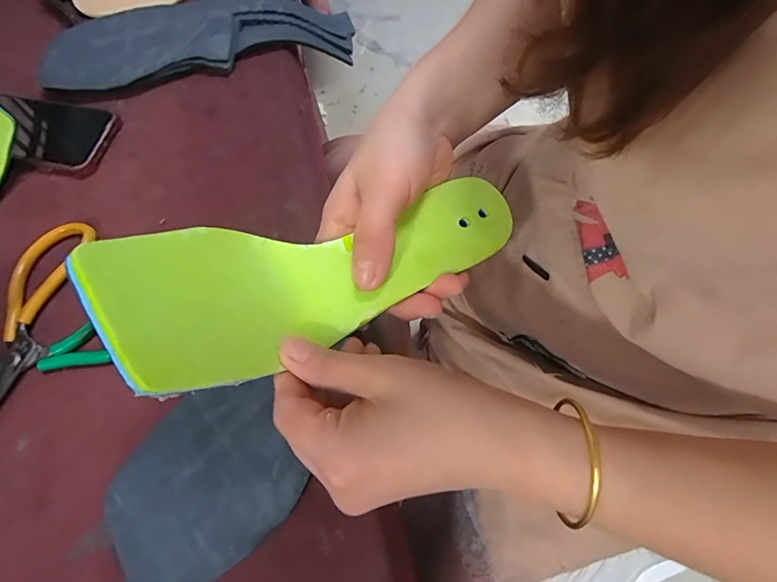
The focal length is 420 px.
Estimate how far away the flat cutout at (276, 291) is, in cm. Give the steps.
Edge pixels: (82, 305), (511, 230)
Physical size ≈ 23.6 cm
Apparent size = √((511 - 82)² + (305 - 230)²) = 436 px
Distance from the camera = focal length × physical size / apparent size = 420 × 23.6 / 436 = 22.7 cm
